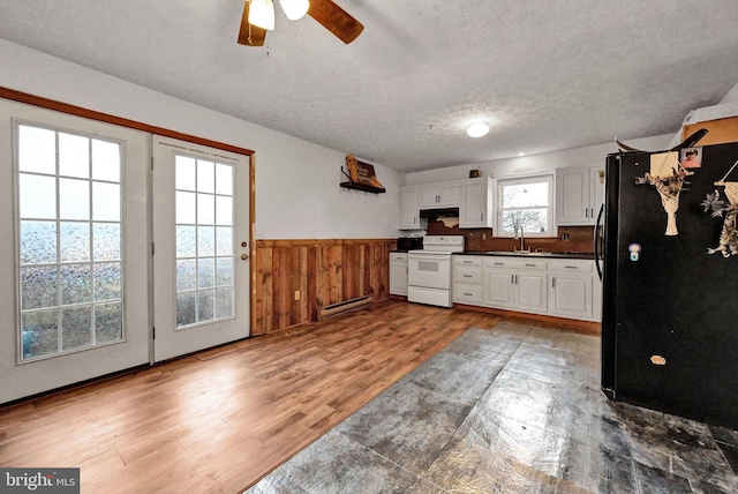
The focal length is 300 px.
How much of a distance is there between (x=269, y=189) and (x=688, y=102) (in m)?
4.27

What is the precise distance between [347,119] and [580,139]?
303 centimetres

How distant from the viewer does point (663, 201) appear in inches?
75.6

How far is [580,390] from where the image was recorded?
220 centimetres

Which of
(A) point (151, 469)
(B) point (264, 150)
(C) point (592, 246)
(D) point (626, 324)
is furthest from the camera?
(C) point (592, 246)

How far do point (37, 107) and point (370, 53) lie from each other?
2.36 meters

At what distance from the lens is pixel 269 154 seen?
353cm

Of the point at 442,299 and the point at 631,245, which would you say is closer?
the point at 631,245

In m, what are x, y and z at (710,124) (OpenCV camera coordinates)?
(2.62, -0.94, 2.28)

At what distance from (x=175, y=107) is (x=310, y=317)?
2.78 meters

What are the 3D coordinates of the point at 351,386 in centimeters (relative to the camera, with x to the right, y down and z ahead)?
(-14, 106, 226)

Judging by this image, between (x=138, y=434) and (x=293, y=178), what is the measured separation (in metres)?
2.90

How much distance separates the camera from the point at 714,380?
1.82 m

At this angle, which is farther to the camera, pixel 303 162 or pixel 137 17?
pixel 303 162

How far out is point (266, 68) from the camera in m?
2.26

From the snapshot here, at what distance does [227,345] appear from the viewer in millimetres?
3133

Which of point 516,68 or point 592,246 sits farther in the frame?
point 592,246

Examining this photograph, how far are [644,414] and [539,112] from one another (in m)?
2.69

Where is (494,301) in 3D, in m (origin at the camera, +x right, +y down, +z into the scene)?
(1.86, 0.81, 4.41)

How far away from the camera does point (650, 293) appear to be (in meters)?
1.97

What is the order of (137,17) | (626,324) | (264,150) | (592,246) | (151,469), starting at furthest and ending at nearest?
(592,246)
(264,150)
(626,324)
(137,17)
(151,469)

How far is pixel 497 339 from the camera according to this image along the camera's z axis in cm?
328

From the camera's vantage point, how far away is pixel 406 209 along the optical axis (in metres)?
5.65
